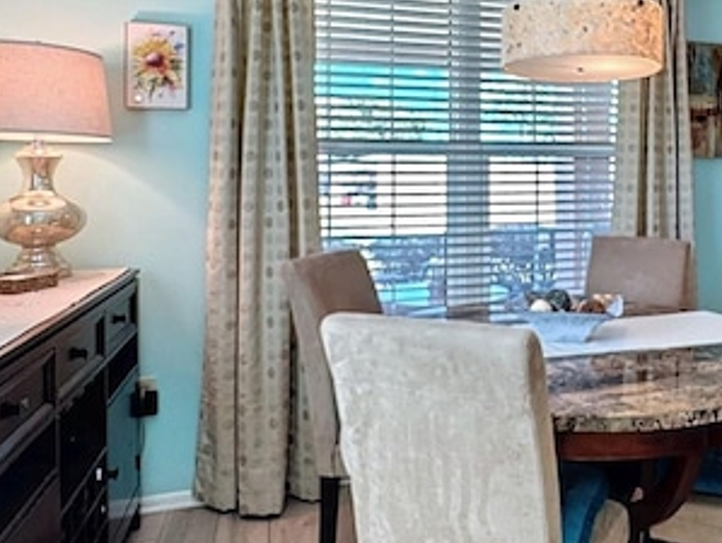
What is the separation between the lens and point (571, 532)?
58.2 inches

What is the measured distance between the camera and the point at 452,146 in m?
2.93

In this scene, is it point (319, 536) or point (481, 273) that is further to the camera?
point (481, 273)

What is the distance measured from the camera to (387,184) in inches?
115

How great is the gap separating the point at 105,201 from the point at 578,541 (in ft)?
6.78

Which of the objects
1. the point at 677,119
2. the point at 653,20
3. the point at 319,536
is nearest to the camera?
the point at 653,20

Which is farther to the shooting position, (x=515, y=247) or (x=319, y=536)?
(x=515, y=247)

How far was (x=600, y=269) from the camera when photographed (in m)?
2.63

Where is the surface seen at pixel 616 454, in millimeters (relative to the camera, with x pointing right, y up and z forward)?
(536, -378, 1420)

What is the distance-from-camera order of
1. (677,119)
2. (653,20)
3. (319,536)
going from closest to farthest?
(653,20), (319,536), (677,119)

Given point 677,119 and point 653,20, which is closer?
point 653,20

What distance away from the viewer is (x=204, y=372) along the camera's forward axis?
9.29 ft

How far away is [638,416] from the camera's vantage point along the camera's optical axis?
4.55 feet

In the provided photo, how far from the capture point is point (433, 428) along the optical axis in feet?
4.23

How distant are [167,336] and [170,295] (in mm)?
157

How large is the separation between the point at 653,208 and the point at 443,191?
967 mm

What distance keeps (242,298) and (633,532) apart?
1.59 meters

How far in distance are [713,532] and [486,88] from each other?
6.42 ft

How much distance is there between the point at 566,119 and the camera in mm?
3015

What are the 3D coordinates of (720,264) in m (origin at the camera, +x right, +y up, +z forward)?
(1.80, 0.03, 3.20)

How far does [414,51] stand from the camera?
2849mm

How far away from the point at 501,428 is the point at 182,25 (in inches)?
83.1

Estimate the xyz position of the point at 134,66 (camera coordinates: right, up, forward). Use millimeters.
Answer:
(-810, 774, 2692)
